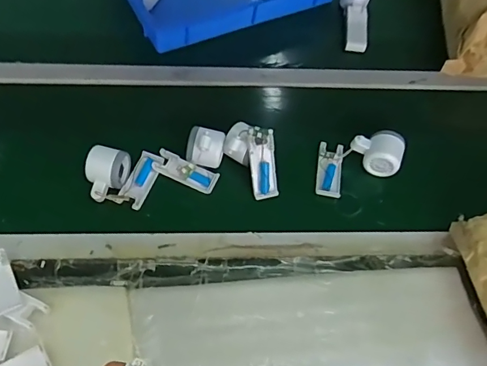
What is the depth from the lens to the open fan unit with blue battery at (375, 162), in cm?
71.4
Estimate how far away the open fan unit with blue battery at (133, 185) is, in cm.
68.0
